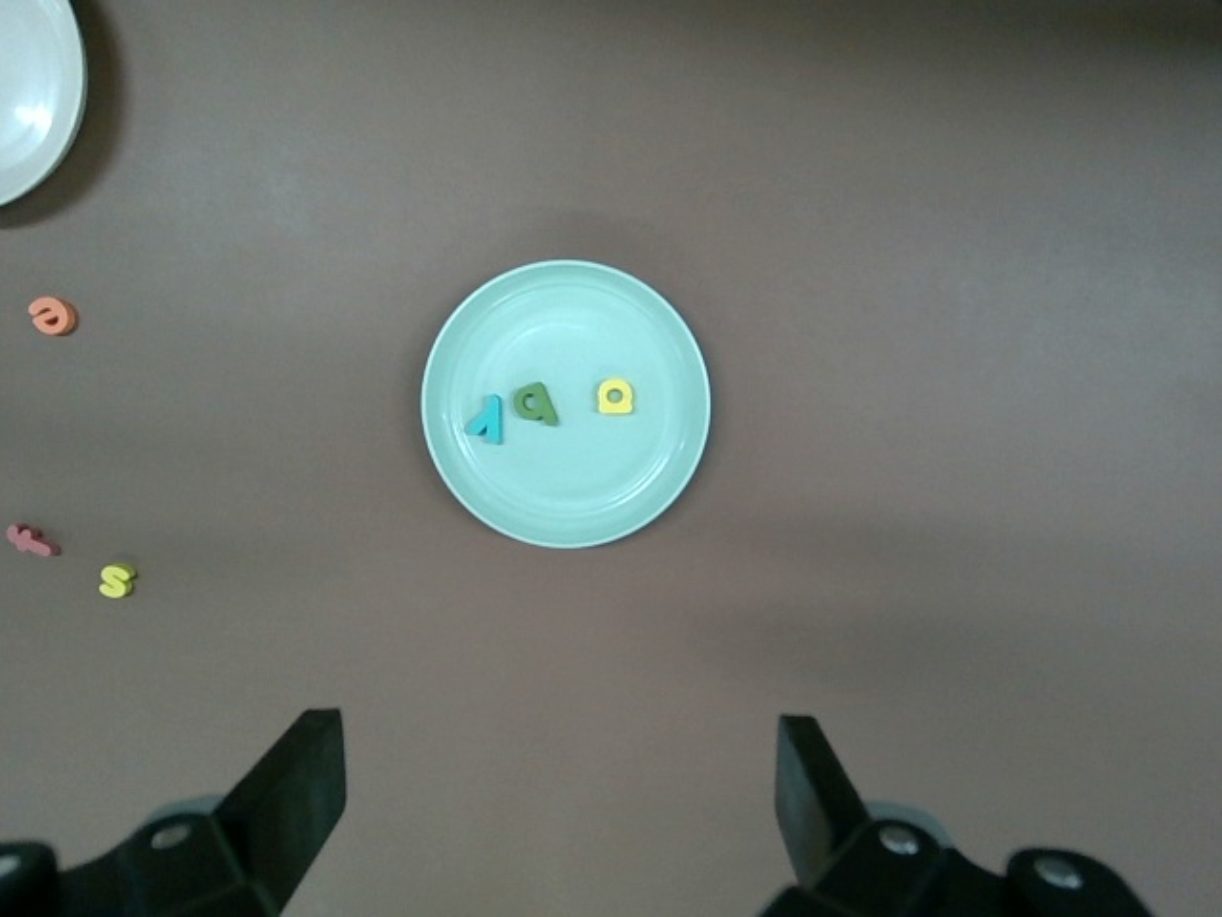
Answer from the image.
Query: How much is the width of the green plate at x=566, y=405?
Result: around 20.1 cm
